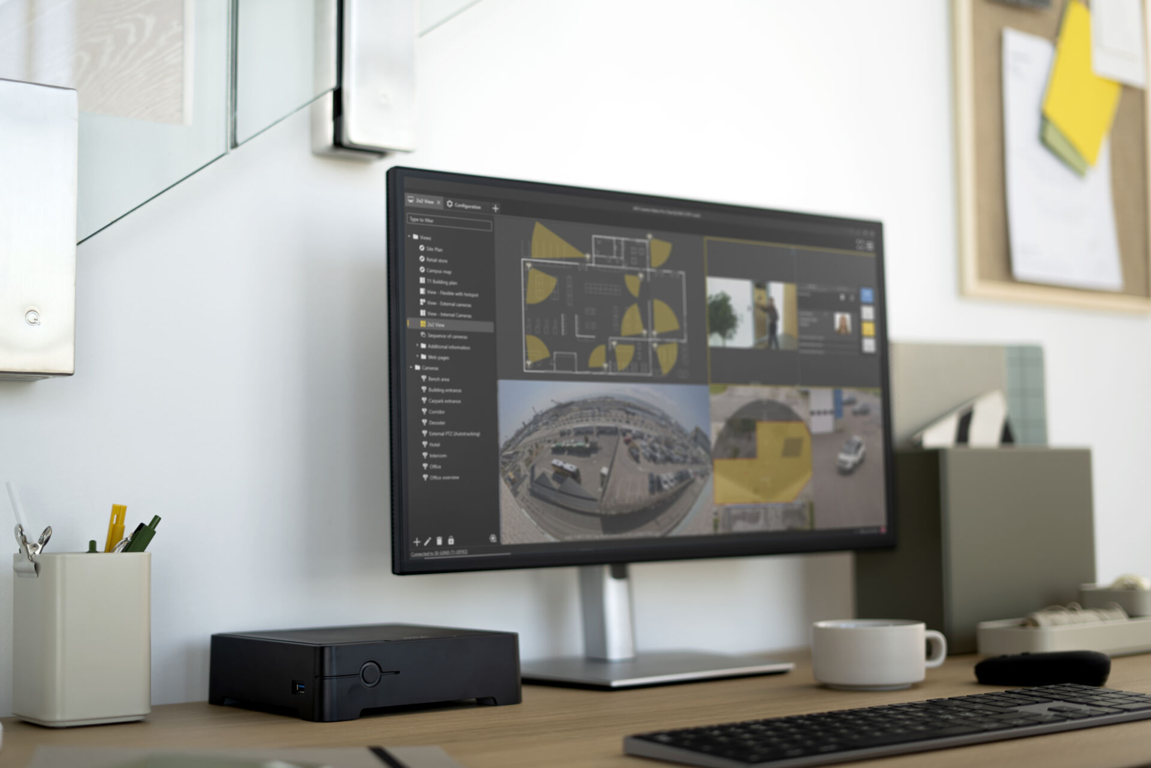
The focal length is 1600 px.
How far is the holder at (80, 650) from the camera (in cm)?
122.4
